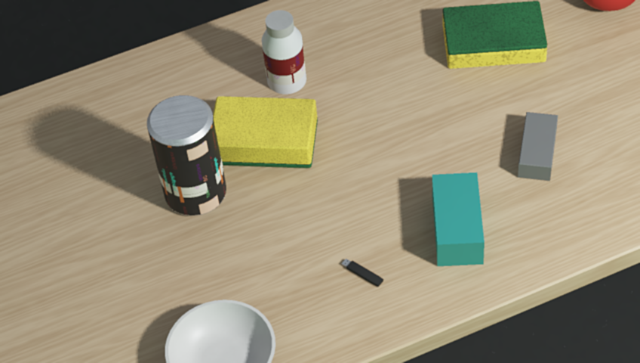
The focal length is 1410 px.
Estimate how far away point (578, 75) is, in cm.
155.4
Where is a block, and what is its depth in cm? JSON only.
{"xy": [457, 219], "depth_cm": 139.5}
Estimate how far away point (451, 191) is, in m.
1.42
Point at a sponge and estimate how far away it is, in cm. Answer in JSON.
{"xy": [266, 131], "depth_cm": 148.8}
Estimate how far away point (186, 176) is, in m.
1.41
